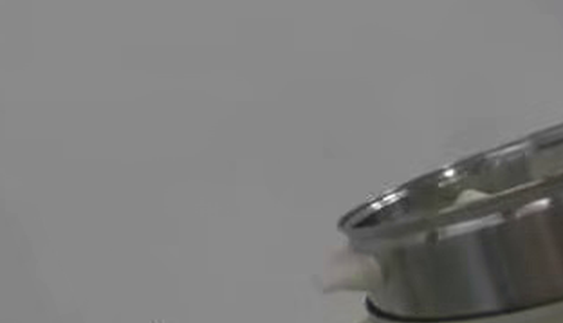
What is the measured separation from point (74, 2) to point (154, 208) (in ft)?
0.842

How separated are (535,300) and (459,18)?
537mm

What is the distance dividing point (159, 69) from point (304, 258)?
0.291 metres

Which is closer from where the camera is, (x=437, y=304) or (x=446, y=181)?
(x=437, y=304)

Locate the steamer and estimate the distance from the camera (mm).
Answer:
(560, 224), 352 mm

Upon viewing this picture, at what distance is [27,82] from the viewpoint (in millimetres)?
677

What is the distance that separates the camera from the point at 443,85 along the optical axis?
806mm

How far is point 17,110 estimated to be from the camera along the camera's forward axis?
0.674m

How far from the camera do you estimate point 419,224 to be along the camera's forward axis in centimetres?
39.2

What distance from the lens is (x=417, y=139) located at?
79.2 centimetres

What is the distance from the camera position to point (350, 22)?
0.777 meters

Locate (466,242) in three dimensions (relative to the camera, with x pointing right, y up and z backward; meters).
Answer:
(0.113, -0.051, -0.373)

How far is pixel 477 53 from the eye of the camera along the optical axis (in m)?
0.822

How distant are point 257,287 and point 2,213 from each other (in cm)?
31.5

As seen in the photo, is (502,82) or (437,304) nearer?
(437,304)

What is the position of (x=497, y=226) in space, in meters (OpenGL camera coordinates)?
(0.128, -0.039, -0.364)

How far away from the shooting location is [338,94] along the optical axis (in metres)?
0.767

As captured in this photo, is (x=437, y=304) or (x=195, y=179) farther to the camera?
(x=195, y=179)
